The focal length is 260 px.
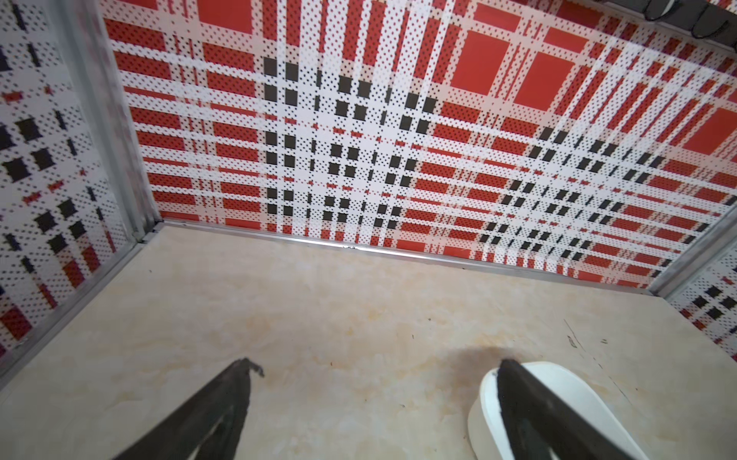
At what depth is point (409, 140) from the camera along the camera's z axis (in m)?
0.452

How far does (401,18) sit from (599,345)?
601 millimetres

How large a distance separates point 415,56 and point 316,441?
471 millimetres

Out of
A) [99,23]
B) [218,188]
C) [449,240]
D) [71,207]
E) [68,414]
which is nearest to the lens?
[68,414]

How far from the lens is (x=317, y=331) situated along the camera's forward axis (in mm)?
362

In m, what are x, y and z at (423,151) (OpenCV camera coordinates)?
(0.094, -0.128, 0.465)

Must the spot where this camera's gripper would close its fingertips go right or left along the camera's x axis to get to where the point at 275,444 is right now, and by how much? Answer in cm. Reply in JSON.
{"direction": "left", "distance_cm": 9.4}

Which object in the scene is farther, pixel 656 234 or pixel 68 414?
pixel 656 234

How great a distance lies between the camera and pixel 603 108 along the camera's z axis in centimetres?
43.5

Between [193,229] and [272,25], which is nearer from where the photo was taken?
[272,25]

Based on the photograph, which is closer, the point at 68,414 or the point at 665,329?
the point at 68,414

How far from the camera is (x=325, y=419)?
11.12 inches

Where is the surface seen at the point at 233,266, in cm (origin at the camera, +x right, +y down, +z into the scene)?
(-22.3, 5.9, 42.0)

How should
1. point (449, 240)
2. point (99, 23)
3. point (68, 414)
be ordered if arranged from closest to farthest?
point (68, 414) < point (99, 23) < point (449, 240)

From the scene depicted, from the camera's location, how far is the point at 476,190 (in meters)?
0.521

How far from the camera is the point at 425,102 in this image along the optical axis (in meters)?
0.417

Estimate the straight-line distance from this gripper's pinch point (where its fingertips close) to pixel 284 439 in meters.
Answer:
0.240

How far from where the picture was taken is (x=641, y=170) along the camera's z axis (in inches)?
19.88

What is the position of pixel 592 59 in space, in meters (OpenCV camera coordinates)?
(0.338, -0.240, 0.391)

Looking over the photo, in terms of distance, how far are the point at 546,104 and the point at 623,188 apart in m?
0.277

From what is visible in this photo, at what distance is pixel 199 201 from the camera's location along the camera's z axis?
475 millimetres

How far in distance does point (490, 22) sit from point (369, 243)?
408 millimetres

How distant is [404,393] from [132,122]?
53.7cm

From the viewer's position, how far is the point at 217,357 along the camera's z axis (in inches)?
12.06

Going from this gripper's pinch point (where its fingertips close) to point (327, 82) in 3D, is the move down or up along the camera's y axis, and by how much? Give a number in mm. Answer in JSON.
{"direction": "up", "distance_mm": 256}

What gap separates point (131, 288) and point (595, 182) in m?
0.816

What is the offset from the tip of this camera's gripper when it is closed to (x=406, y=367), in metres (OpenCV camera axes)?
(0.049, 0.126, 0.255)
